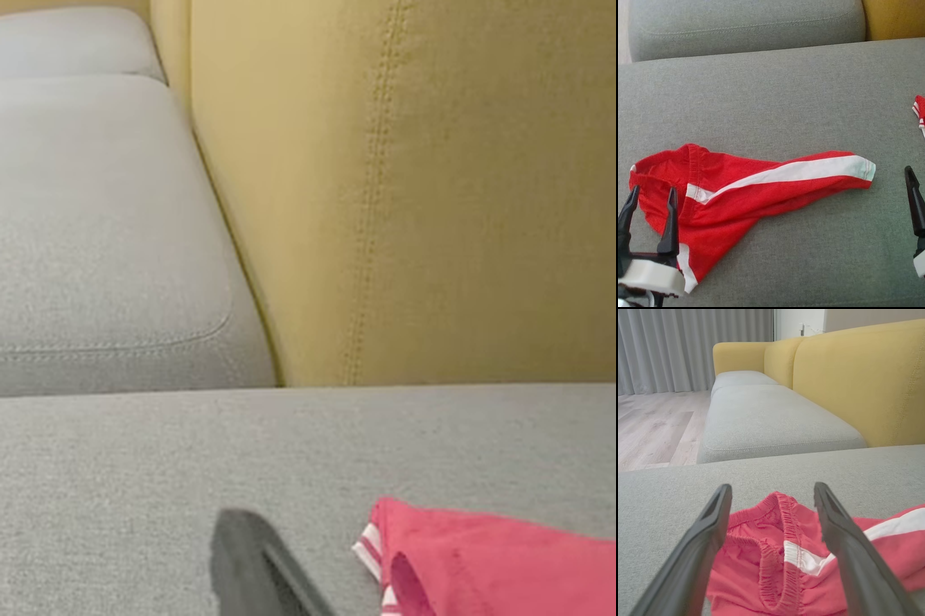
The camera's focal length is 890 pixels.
Prompt: the spot at (600, 225) further from lens than the spot at (137, 164)
Response: no

Prompt: What's the length of the vector from the spot at (570, 35) to the spot at (395, 357) in millimeters?
Response: Measured in 3D, the distance from the spot at (570, 35) to the spot at (395, 357) is 201 mm.

Prompt: depth of the spot at (435, 38)
In millimeters, please.
Response: Measured from the camera, the spot at (435, 38) is 559 mm away.

Prompt: What's the camera depth reading for the spot at (395, 357) in millimeters?
Response: In this image, the depth of the spot at (395, 357) is roughly 629 mm.

